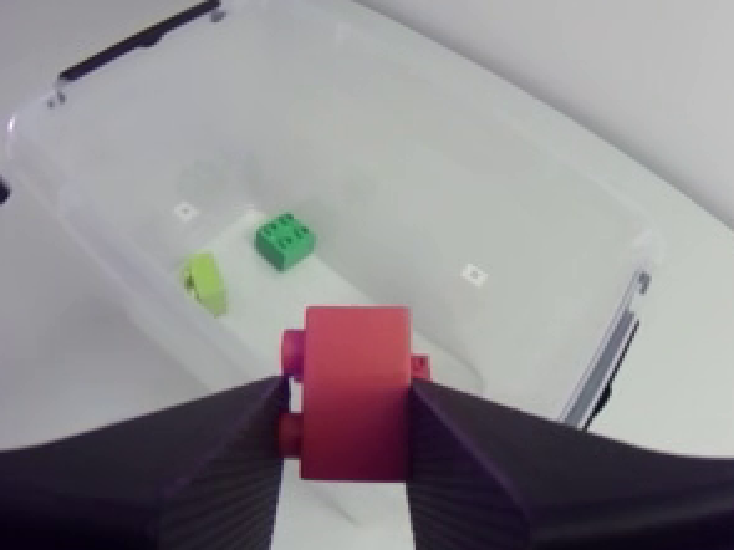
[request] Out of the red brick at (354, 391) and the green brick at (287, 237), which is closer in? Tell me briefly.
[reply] It's the red brick.
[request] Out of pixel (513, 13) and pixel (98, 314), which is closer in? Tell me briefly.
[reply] It's pixel (98, 314).
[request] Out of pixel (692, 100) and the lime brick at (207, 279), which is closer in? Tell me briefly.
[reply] It's the lime brick at (207, 279).
